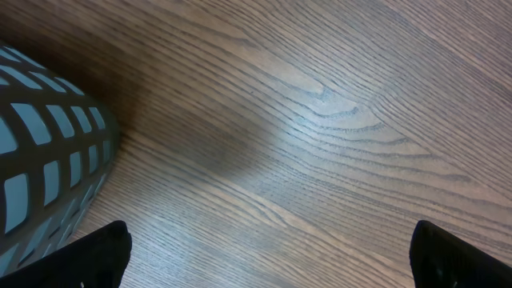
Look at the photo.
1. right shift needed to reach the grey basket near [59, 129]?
No
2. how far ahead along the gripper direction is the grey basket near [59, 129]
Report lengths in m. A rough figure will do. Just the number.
0.05
